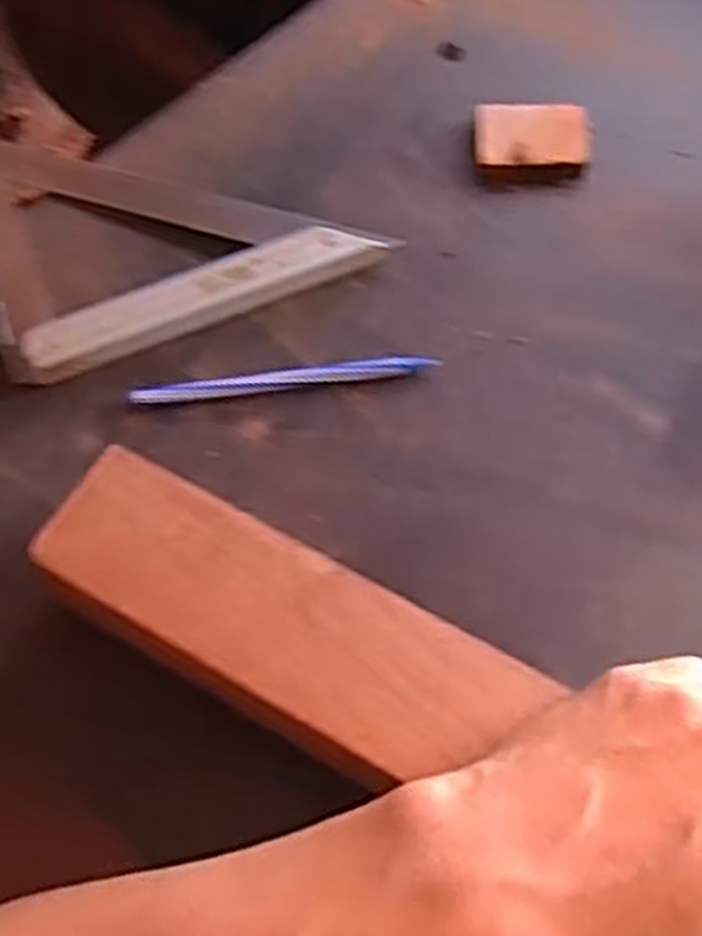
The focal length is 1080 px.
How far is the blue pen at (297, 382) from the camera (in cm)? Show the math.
Edges: (127, 400), (437, 362)
Physical size parallel to the image plane ~ 14.3 cm
Size in pixels = sqrt((437 - 127)**2 + (400 - 362)**2) = 312 px
Depth = focal length * physical size / size in pixels = 1080 * 14.3 / 312 = 49.5 cm
